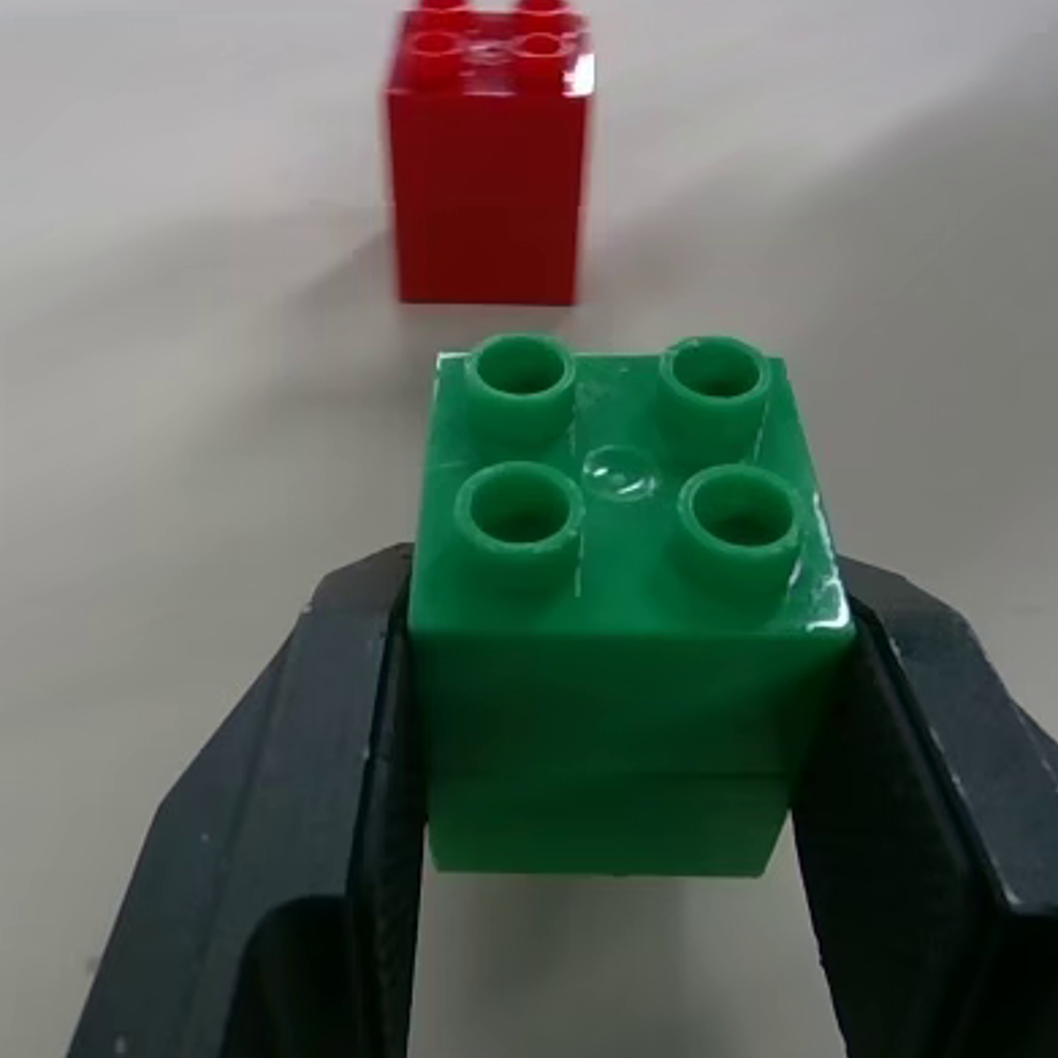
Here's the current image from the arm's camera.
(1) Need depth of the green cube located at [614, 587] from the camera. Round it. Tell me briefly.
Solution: 0.08 m or so.
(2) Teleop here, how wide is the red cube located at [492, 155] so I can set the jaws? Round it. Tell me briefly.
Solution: roughly 0.03 m
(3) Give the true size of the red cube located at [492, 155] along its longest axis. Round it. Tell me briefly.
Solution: Around 0.05 m long.
